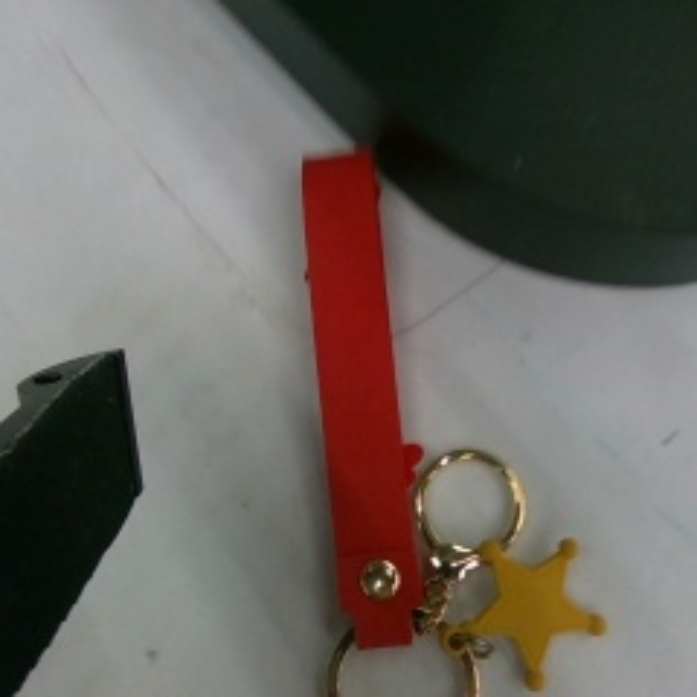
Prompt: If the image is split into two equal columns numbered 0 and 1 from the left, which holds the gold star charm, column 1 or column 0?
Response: Column 1

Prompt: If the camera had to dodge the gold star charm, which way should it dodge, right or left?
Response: Left

